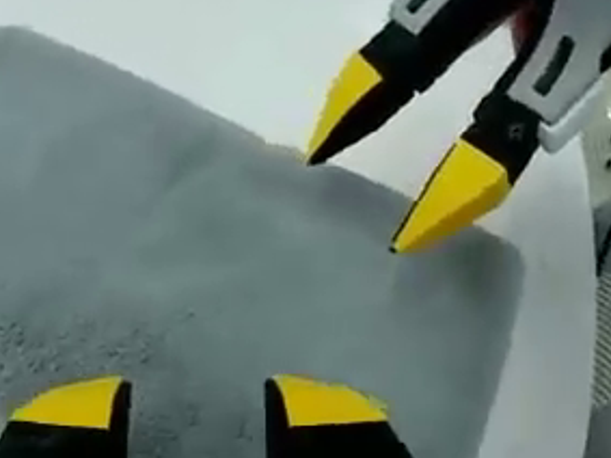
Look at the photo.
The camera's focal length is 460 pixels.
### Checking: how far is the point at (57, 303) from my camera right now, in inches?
6.5 in

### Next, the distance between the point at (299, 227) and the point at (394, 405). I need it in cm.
9.5 cm

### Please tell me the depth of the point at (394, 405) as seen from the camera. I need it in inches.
6.7 in

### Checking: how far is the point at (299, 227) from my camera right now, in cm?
22.1 cm

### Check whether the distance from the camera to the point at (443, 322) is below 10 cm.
No

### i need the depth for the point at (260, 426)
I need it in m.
0.154 m

